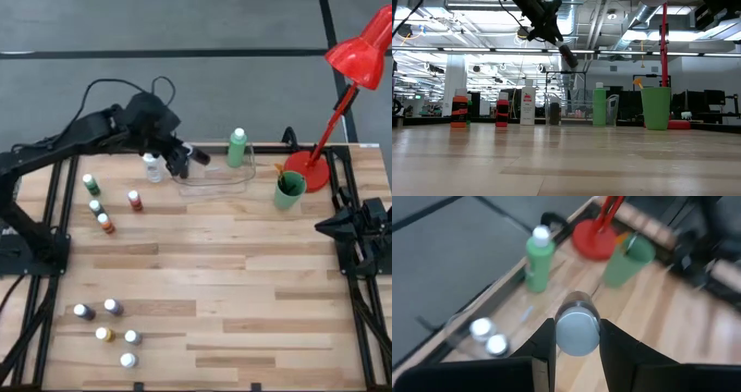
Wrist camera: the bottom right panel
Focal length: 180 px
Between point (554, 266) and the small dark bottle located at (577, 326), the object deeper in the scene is point (554, 266).
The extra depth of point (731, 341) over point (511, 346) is 0.122 meters.
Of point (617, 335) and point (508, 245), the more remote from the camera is point (508, 245).
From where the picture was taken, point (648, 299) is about 0.488 meters away.
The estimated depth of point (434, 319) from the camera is 1.099 meters.
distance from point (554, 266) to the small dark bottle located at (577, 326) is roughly 0.394 meters
